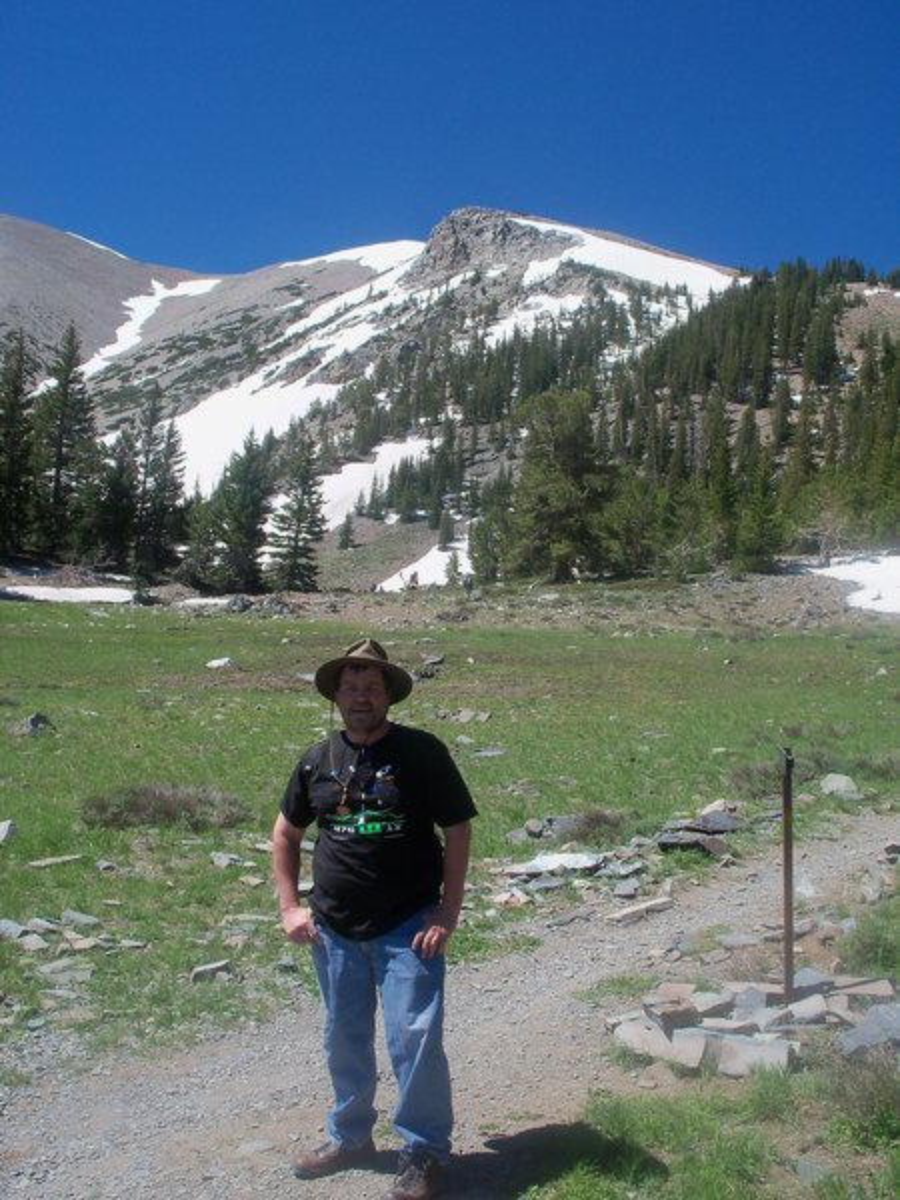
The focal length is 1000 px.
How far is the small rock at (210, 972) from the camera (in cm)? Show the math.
Endpoints: (189, 976), (231, 967)
Actual size ≈ 34.8 cm
Size in the image = √((231 - 189)² + (976 - 967)²) = 43 px
Distance = focal length · actual size / size in the image = 1000 · 34.8 / 43 = 809.3 cm
